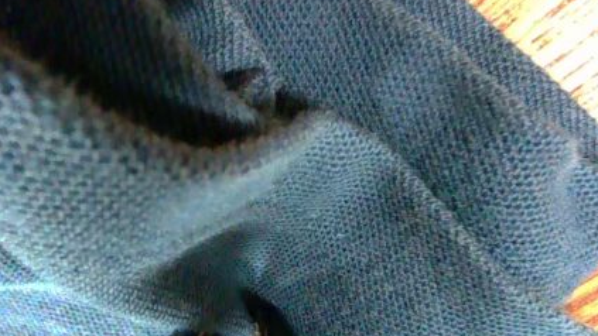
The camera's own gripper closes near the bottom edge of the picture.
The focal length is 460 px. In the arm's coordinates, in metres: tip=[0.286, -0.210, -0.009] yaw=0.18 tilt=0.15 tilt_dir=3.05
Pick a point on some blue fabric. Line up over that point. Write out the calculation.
Blue fabric: at (157, 106)
Where the gripper would land: (242, 323)
Error right in the picture: about -0.013 m
Error up in the picture: about 0.048 m
Picture right, in the arm's axes = (cos(yaw), sin(yaw)) = (cos(0.18), sin(0.18)) = (0.984, 0.179)
Picture up, in the arm's axes = (-sin(yaw), cos(yaw)) = (-0.179, 0.984)
Move = error right * picture right + error up * picture up = -0.013 * (0.984, 0.179) + 0.048 * (-0.179, 0.984) = (-0.021, 0.045) m
Goal = tip + move = (0.286, -0.210) + (-0.021, 0.045) = (0.265, -0.165) m
Distance to move = sqrt((-0.021)^2 + 0.045^2) = 0.050 m
Lined up before the move (within 0.02 m)? 0.050 >= 0.02, so no
